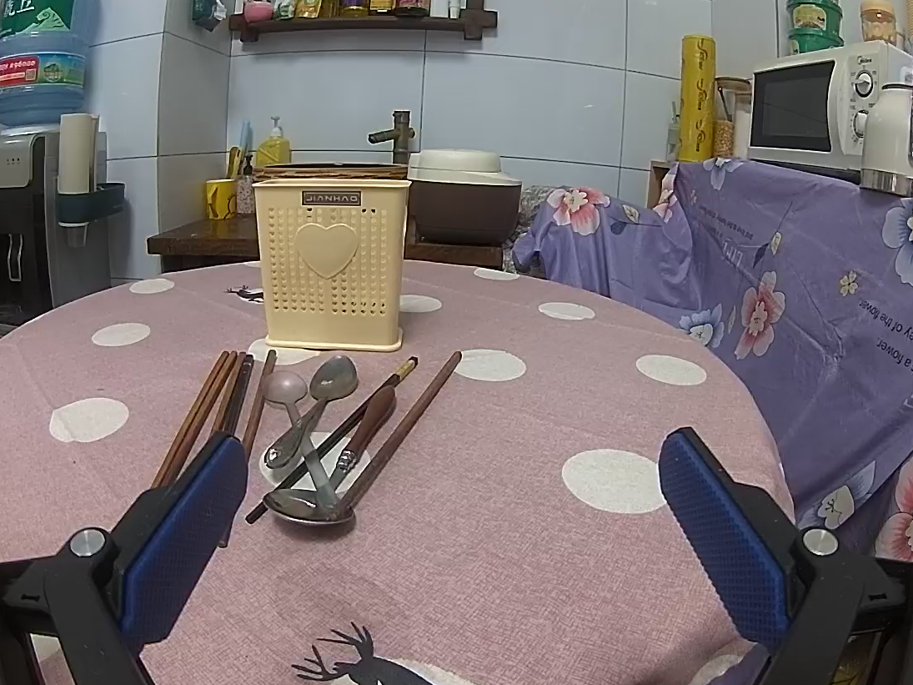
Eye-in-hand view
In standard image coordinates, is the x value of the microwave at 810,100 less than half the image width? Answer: no
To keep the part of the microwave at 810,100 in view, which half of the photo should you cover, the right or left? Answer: left
